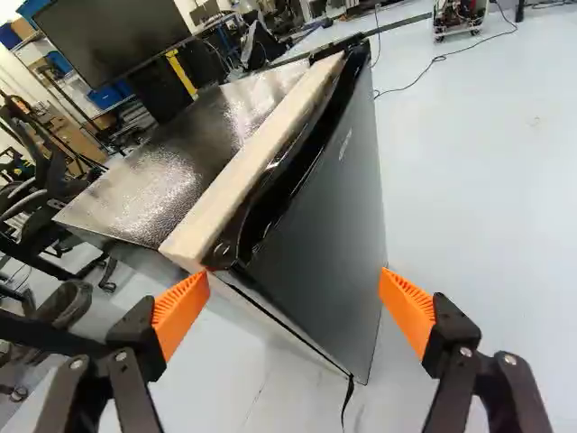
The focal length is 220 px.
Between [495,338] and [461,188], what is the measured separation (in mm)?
699

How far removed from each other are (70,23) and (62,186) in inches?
115.36

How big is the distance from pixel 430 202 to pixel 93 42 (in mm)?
4228

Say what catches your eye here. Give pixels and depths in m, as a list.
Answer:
- fridge door (328, 212): 0.263 m
- pale strip (261, 158): 0.211 m

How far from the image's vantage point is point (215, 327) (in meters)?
1.002

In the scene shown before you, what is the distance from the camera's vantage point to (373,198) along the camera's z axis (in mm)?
490

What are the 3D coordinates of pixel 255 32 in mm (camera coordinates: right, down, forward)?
(-793, -3616, 3927)

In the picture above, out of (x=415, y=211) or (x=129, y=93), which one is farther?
(x=129, y=93)

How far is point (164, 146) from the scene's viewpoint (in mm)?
355

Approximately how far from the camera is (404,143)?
1.418 metres

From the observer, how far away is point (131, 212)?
240 mm

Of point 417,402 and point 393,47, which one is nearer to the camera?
point 417,402

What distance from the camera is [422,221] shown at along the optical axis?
1019 millimetres

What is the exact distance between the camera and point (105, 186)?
0.327 m

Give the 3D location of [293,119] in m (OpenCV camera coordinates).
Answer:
(-0.005, -0.123, 0.247)

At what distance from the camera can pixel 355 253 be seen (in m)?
0.393

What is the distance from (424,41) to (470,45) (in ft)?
1.906

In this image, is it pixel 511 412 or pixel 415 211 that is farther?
pixel 415 211
